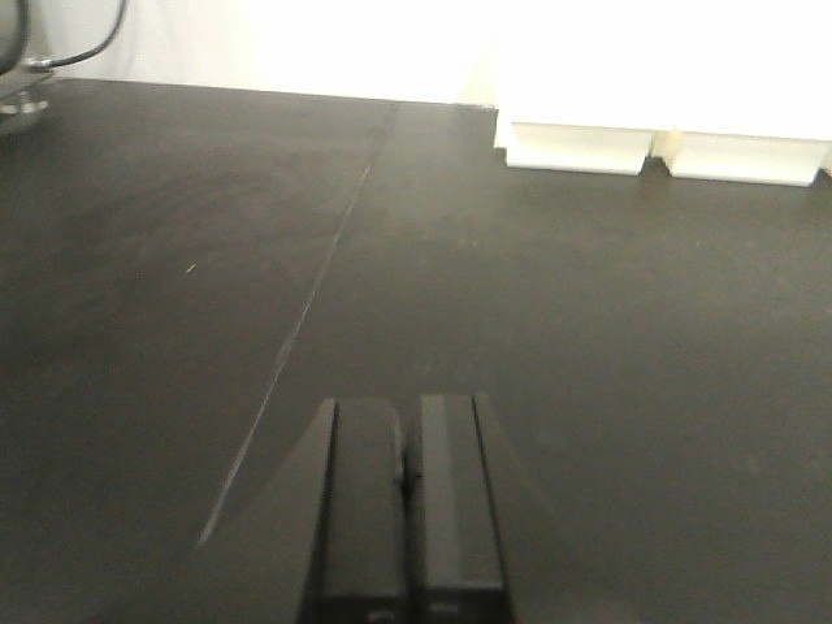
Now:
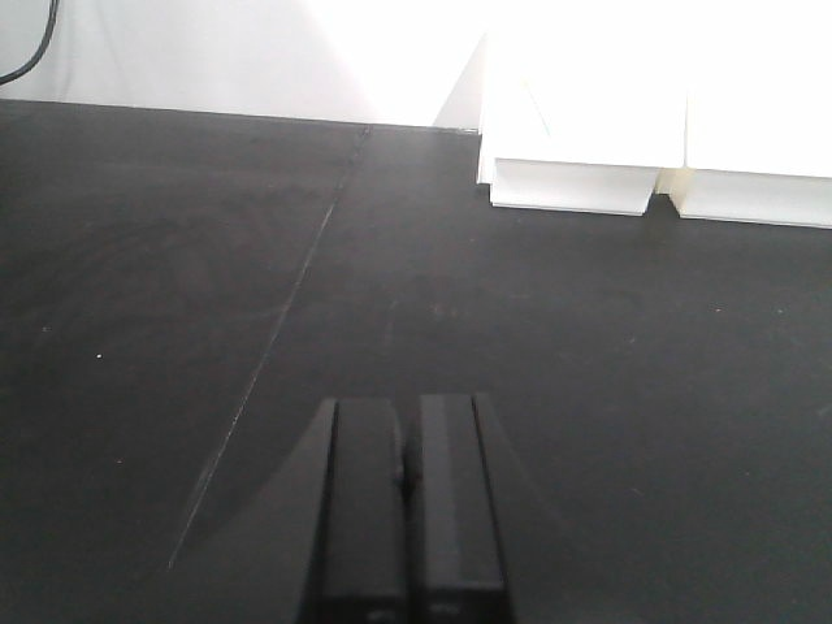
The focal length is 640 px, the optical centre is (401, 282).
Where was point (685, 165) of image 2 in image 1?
[675, 128]
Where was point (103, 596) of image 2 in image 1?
[216, 413]
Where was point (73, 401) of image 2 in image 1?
[173, 296]
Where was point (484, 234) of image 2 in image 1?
[500, 187]
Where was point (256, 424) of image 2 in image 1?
[318, 315]
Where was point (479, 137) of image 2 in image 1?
[495, 111]
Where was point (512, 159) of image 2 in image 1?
[526, 122]
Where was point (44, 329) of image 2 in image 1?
[142, 249]
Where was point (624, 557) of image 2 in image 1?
[605, 401]
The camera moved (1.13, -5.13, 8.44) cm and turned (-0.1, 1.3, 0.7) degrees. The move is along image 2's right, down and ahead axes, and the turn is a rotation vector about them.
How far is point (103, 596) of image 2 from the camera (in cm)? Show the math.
Match in image 1: (216, 413)
Lens distortion: small
With the camera's turn undone = (216, 413) rotated by (0.1, -1.3, -0.7) degrees = (202, 415)
Shift in y = 415 − 596 = -181 px
Pixels from centre = 415 − 282 = 133 px
Depth = (focal length × move down − pixels from centre × move ahead) ÷ shift = (640 × (-5.13) − 133 × 8.44) ÷ (-181) = (-3283.2 − 1122.52) ÷ (-181) = -4405.72 ÷ (-181) = 24.3 cm
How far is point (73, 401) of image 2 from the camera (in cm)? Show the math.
Match in image 1: (173, 296)
Lens distortion: small
With the camera's turn undone = (173, 296) rotated by (0.1, -1.3, -0.7) degrees = (157, 298)
Shift in y = 298 − 401 = -103 px
Pixels from centre = 298 − 282 = 16 px
Depth = (focal length × move down − pixels from centre × move ahead) ÷ shift = (640 × (-5.13) − 16 × 8.44) ÷ (-103) = (-3283.2 − 135.04) ÷ (-103) = -3418.24 ÷ (-103) = 33.2 cm
